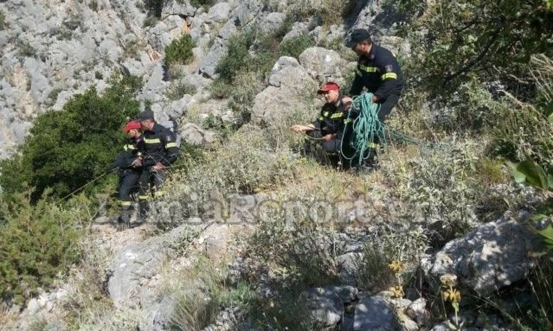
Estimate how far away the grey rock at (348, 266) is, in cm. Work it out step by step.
Edges: (352, 251), (353, 286)
Physical span ≈ 23.4 cm
Span in pixels = √((353 − 352)² + (286 − 251)²) = 35 px
Focal length ≈ 470 px
Depth = focal length × physical span ÷ span in pixels = 470 × 23.4 ÷ 35 = 314.2 cm
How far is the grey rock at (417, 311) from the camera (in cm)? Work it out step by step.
Edges: (420, 297), (420, 325)
Physical span ≈ 14.6 cm
Span in pixels = 325 − 297 = 28 px
Depth = focal length × physical span ÷ span in pixels = 470 × 14.6 ÷ 28 = 245.1 cm
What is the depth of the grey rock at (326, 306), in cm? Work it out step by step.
Edges: (302, 295), (357, 295)
Physical span ≈ 31.8 cm
Span in pixels = 357 − 302 = 55 px
Depth = focal length × physical span ÷ span in pixels = 470 × 31.8 ÷ 55 = 271.7 cm
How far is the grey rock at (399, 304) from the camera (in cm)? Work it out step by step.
Edges: (388, 300), (410, 304)
Physical span ≈ 11.9 cm
Span in pixels = √((410 − 388)² + (304 − 300)²) = 22 px
Depth = focal length × physical span ÷ span in pixels = 470 × 11.9 ÷ 22 = 254.2 cm
